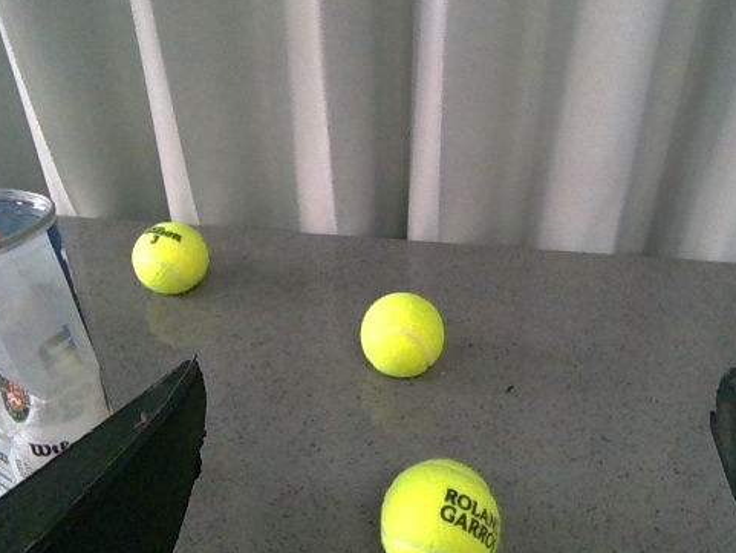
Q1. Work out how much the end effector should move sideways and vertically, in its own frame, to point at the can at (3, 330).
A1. 0.179 meters to the left, 0.093 meters down

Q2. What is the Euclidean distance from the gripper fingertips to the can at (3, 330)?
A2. 0.241 meters

